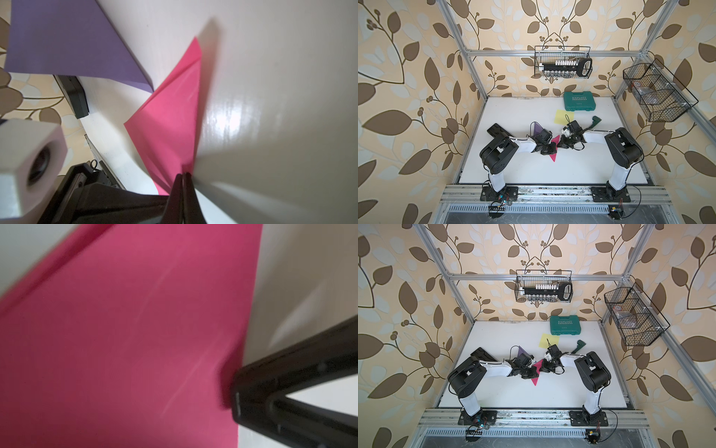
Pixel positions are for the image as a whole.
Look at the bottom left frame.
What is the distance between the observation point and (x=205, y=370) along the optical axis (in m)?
0.081

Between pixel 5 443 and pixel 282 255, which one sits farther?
pixel 282 255

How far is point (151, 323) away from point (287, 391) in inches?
1.86

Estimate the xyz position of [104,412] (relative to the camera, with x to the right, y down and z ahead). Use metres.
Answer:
(-0.020, 0.020, 0.070)

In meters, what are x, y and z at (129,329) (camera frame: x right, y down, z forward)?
(-0.012, -0.001, 0.066)

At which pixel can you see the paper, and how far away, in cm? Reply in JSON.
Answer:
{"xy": [78, 374], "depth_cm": 6.5}

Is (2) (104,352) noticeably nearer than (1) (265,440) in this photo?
Yes

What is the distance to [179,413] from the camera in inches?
3.13

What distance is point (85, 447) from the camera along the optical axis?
70 mm

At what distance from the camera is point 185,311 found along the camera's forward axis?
72 mm

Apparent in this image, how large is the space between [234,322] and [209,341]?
0.011m

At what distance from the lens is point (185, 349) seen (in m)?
0.075

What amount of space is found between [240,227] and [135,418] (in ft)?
0.210

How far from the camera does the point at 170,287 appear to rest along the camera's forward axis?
68 millimetres

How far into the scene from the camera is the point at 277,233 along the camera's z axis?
0.082m

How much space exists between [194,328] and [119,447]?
0.041m

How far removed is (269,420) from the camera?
0.251ft
